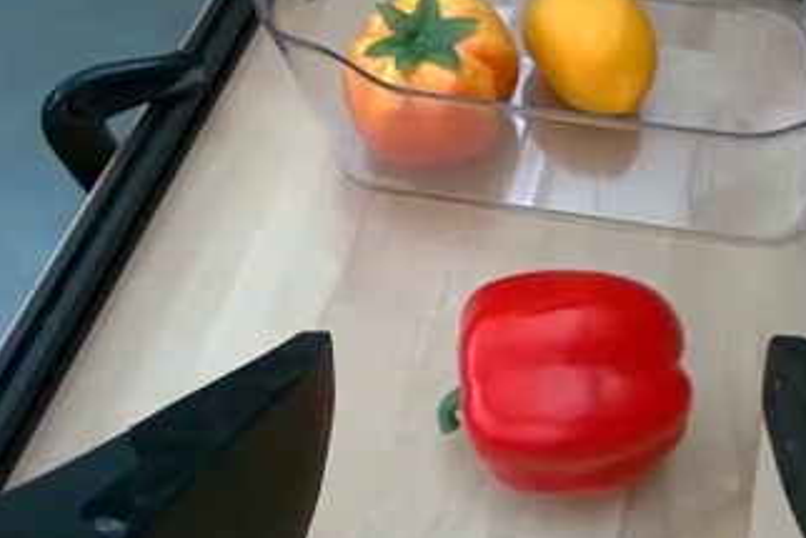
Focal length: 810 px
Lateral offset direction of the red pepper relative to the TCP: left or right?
right

